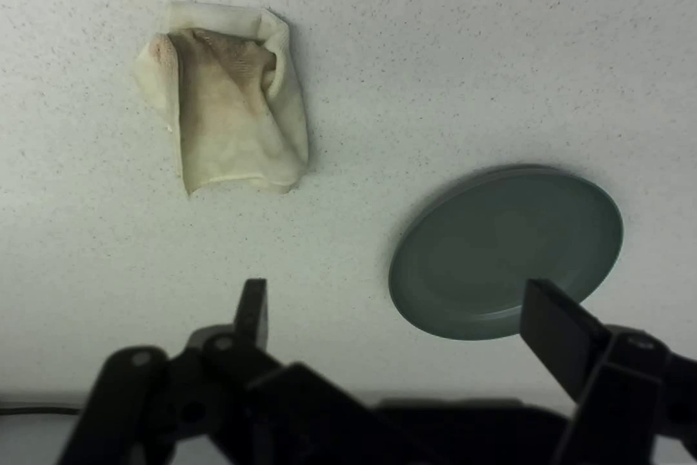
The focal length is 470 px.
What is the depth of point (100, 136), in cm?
44.8
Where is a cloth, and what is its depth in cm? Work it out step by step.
Pixel: (214, 73)
Opposite edges: (145, 98), (301, 96)
Apparent size = sqrt((301 - 145)^2 + (98 - 96)^2) = 156 px
Real size ≈ 14.0 cm
Distance from the camera = focal length * real size / apparent size = 470 * 14.0 / 156 = 42.2 cm
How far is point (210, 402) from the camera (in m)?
0.115
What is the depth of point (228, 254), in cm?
54.7
